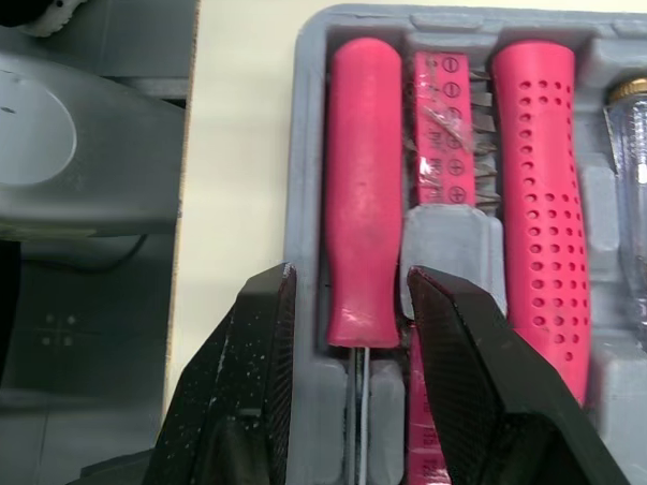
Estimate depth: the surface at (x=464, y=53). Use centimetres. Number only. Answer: 12.3
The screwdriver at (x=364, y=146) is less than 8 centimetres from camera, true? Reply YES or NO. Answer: NO
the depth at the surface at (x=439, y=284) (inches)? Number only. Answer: 3.3
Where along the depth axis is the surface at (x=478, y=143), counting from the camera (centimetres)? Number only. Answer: 12.3
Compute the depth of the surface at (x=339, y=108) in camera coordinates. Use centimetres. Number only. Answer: 11.6
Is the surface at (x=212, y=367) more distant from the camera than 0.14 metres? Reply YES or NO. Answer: NO
